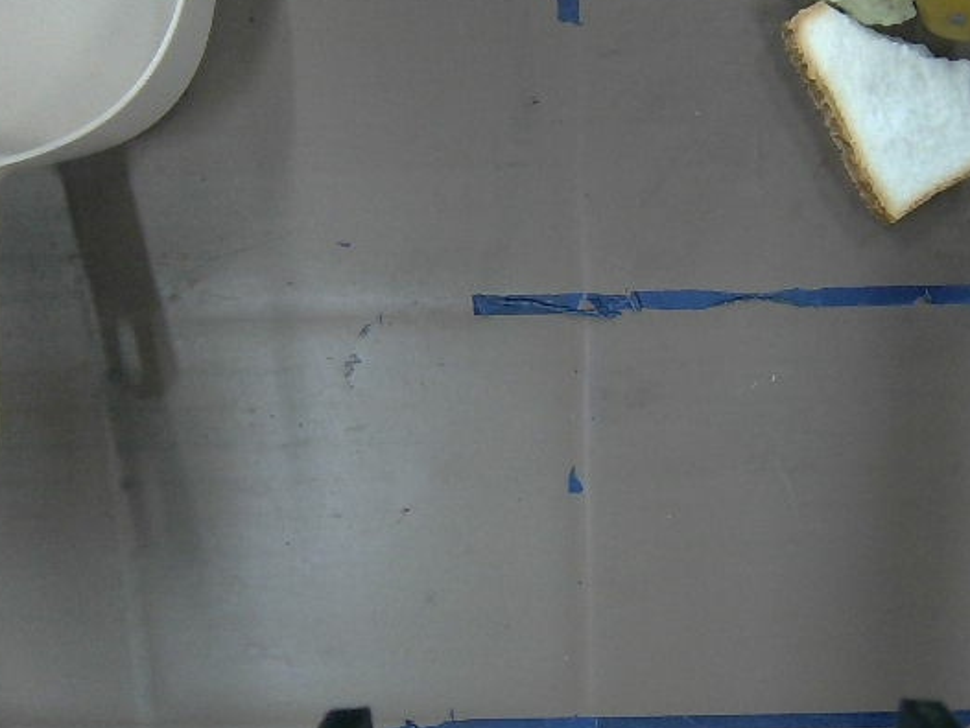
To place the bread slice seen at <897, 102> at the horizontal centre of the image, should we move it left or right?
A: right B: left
B
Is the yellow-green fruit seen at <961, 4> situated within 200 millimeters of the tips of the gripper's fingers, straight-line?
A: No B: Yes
A
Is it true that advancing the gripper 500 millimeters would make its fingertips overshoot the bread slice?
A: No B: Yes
B
